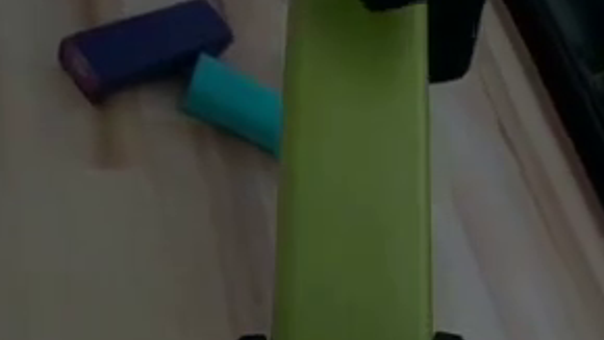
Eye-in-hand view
Q1. Which is the far one, the spot at (250,19) or the purple block at (146,42)?
A1. the spot at (250,19)

Q2. Distance, the cyan block at (230,101) to the spot at (138,9) in inches?
A2. 2.5 inches

Q3. Tell me if the cyan block at (230,101) is nearer to the camera than 5 inches. Yes or no?
A3. no

Q4. Am I right that the spot at (563,192) is closer to the camera than the spot at (600,23), or not? Yes or no?
A4. yes

Q5. From where this photo was taken, how far away is the spot at (182,138) in inches?
A5. 10.8 inches

Q6. How far does the spot at (138,109) lie from the point of view of this shot in inches?
A6. 10.7 inches

Q7. I'd like the distance from the camera to the spot at (142,55). (Unit: inches)
A7. 10.7 inches

